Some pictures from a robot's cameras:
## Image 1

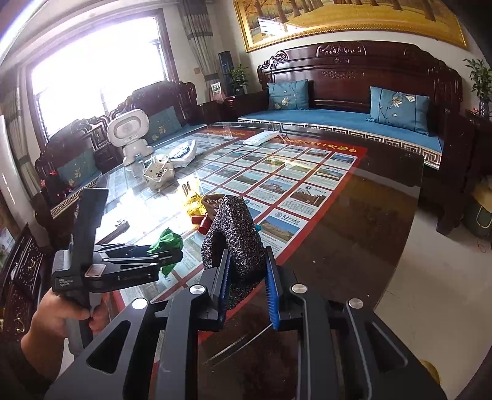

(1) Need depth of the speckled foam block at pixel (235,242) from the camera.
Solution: 12 cm
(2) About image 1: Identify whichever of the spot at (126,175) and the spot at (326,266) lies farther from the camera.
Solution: the spot at (126,175)
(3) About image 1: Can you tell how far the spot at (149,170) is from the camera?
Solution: 54 cm
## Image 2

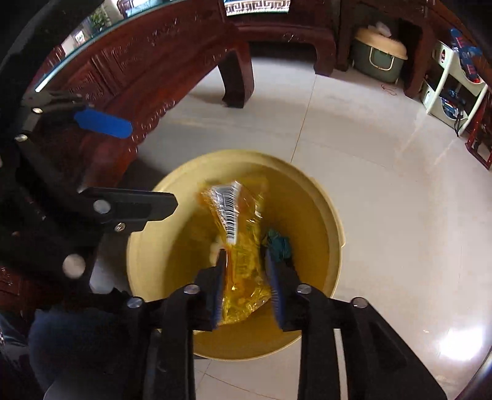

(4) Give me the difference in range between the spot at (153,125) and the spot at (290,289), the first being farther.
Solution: 24 cm
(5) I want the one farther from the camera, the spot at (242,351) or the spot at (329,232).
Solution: the spot at (329,232)
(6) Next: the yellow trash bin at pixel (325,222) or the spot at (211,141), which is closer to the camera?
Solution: the yellow trash bin at pixel (325,222)
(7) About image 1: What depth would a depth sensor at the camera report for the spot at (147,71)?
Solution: 175 cm
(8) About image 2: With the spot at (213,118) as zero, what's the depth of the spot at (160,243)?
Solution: -42 cm
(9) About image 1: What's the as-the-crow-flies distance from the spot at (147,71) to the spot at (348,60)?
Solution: 231 cm
